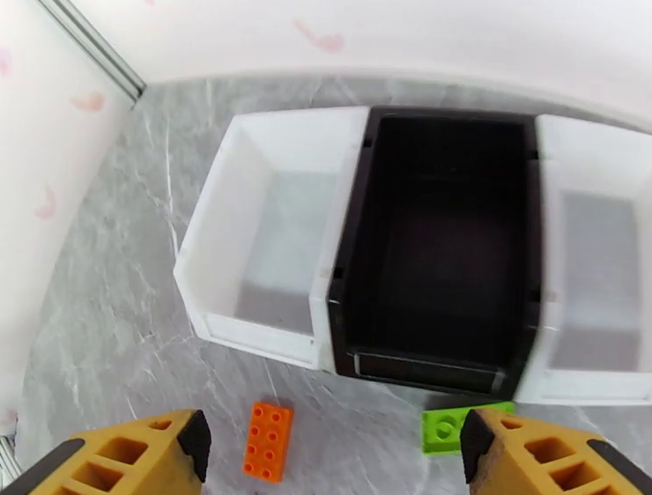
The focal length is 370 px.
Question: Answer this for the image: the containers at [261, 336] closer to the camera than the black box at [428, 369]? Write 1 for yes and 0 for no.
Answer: 0

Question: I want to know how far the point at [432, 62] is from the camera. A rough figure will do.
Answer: 35 cm

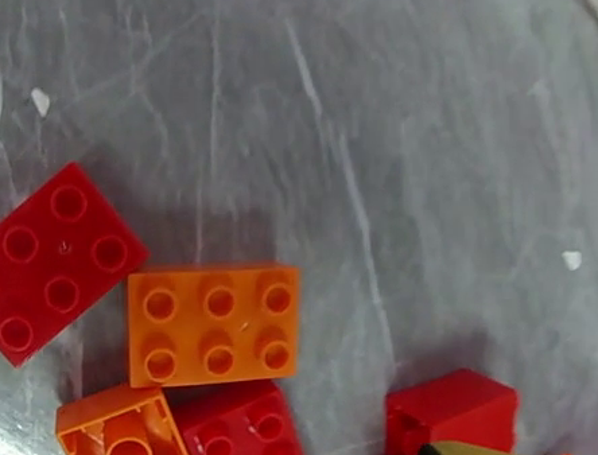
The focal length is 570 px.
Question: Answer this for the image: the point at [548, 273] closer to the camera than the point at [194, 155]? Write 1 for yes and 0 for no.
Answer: 0

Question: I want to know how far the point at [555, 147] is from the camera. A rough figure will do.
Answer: 22 cm

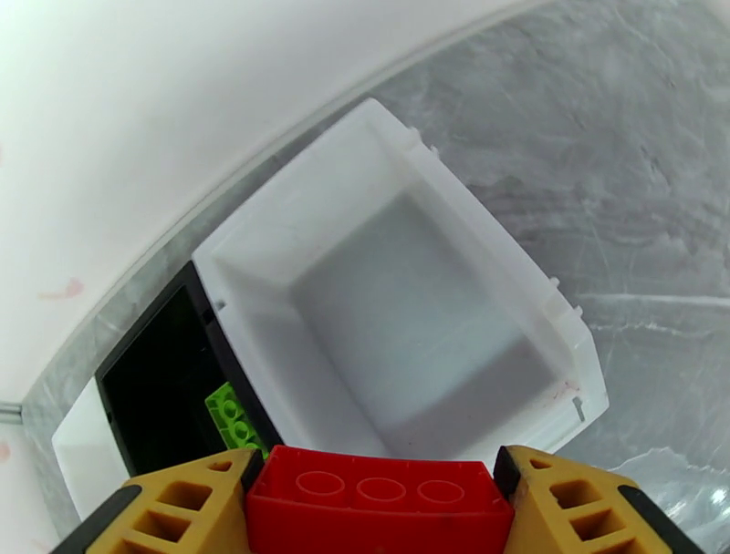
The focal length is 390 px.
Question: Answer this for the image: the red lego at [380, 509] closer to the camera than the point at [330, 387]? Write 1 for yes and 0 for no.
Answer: 1

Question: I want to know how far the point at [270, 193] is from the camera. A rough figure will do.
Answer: 17 cm

